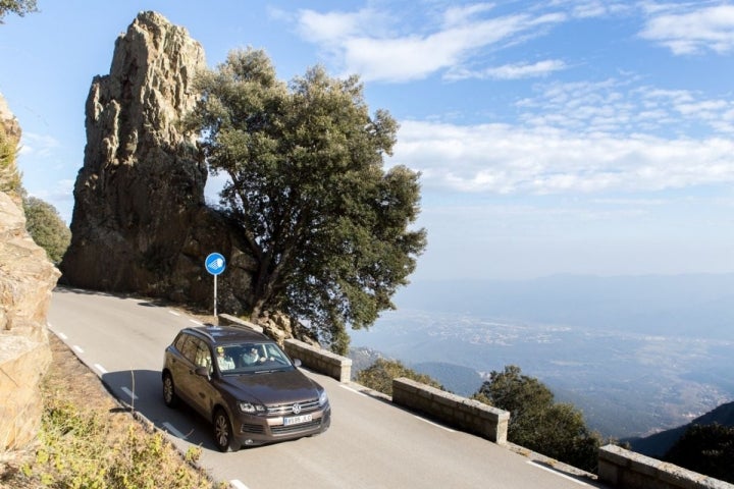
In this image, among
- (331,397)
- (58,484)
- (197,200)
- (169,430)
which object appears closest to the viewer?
(58,484)

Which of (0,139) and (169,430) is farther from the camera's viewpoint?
(0,139)

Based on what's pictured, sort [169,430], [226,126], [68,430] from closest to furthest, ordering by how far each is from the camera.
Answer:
[68,430], [169,430], [226,126]

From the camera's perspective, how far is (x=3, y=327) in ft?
22.5

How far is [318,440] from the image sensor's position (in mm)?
9195

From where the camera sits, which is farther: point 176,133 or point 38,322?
point 176,133

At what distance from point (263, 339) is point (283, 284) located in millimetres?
16016

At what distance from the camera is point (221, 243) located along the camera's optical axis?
87.2ft

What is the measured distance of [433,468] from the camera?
8453mm

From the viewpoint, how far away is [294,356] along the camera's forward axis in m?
15.9

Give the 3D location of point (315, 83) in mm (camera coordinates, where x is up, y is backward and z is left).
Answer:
(7995, -25203, 2547)

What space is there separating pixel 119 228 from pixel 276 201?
39.0ft

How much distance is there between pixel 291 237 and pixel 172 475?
20562 millimetres

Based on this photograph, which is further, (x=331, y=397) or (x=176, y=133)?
(x=176, y=133)

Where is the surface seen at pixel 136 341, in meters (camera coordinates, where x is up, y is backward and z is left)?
(-3.08, -16.12, 7.31)

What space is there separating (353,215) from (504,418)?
15.4 m

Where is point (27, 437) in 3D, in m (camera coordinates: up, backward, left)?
(-2.29, -6.05, 4.04)

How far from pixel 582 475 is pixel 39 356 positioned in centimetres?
876

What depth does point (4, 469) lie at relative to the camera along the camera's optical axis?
5352mm

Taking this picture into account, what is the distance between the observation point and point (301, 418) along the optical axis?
8.47 meters

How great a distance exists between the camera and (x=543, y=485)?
8.22 m

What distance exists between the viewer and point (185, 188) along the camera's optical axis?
95.0ft

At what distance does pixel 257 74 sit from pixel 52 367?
18.7 meters
